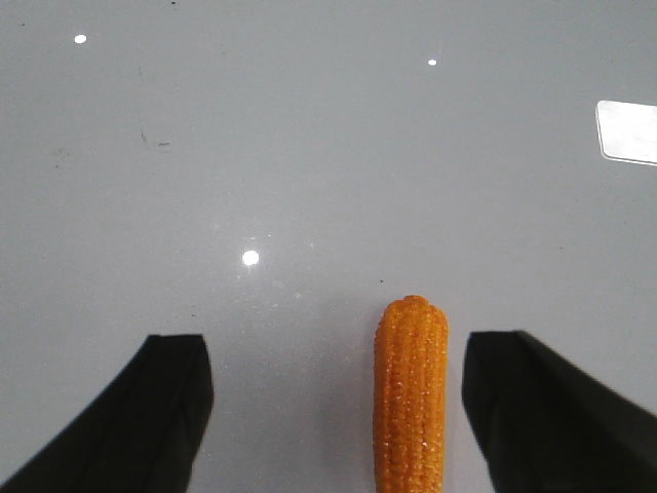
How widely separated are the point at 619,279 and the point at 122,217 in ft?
1.289

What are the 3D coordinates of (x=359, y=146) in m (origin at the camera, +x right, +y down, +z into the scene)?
(0.032, -0.081, 0.463)

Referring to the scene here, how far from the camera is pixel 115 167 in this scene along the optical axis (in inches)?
17.66

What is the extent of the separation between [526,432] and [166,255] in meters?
0.353

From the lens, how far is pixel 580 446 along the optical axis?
0.246ft

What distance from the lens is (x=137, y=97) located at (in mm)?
500

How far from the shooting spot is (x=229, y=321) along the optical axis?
1.204 feet

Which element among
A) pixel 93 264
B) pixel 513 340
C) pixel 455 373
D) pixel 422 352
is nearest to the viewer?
pixel 513 340

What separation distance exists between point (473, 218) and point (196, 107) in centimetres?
28.1

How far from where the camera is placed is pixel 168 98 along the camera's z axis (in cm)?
49.9

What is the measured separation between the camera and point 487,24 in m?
0.562

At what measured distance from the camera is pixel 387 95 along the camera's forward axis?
1.640ft

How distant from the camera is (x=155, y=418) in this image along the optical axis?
81mm

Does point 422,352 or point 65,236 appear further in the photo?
point 65,236

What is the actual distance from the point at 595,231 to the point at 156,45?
1.523ft

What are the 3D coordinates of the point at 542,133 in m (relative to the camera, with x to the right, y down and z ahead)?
(0.200, -0.094, 0.470)

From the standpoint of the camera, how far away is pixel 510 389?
8.9 cm

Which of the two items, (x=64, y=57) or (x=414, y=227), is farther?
(x=64, y=57)

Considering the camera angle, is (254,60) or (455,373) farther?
(254,60)

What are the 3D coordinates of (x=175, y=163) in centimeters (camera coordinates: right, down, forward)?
(-13.4, -6.3, 45.2)

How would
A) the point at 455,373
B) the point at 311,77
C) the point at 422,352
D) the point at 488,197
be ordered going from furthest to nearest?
the point at 311,77 → the point at 488,197 → the point at 455,373 → the point at 422,352

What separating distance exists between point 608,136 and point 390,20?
0.849 ft

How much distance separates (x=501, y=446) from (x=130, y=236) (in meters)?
0.370
